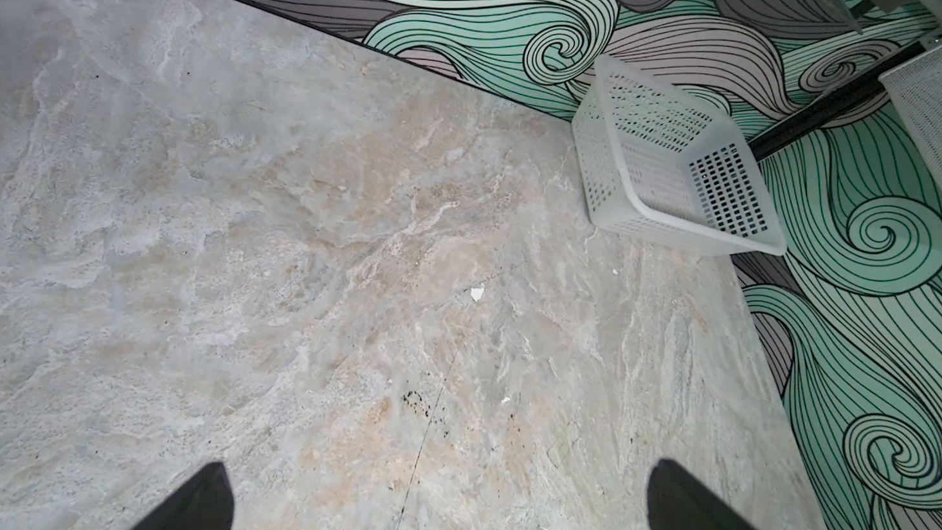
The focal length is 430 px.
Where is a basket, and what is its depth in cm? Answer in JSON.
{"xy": [669, 167], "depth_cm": 80.3}
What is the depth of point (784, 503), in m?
0.601
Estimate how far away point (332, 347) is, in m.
0.404
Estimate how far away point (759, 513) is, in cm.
57.0
